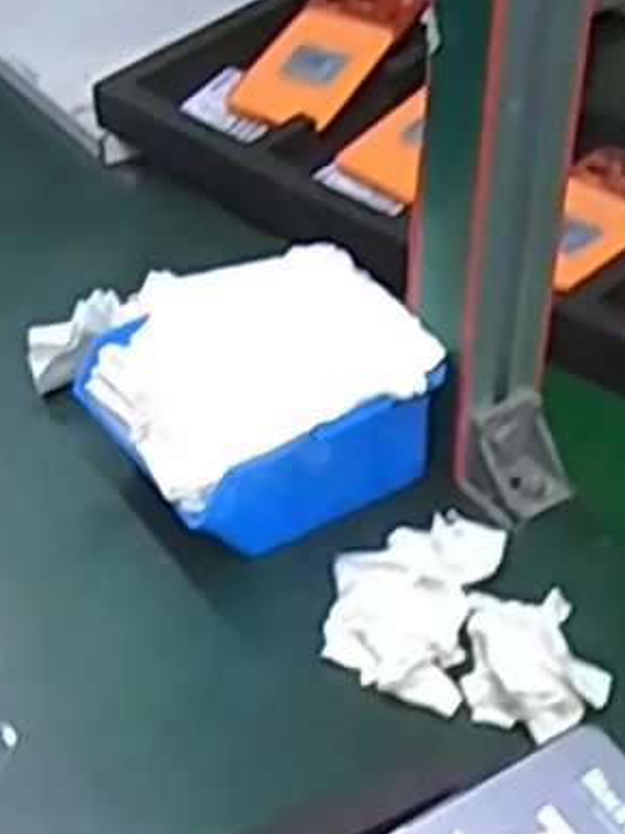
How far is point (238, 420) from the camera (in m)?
0.598
